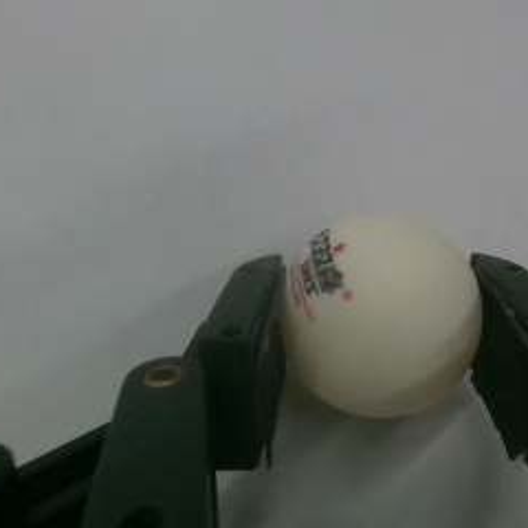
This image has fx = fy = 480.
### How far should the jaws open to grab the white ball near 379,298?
about 3 centimetres

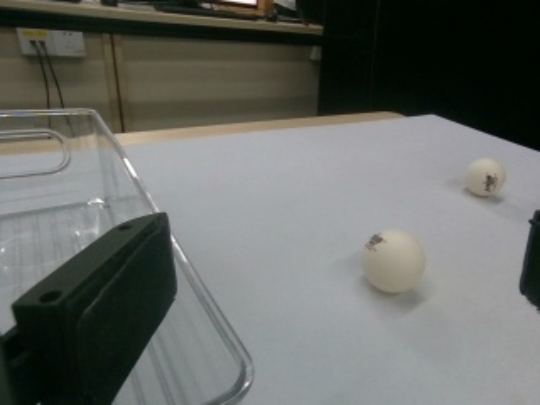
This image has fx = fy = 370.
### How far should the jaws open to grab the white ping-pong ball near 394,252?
about 4 centimetres

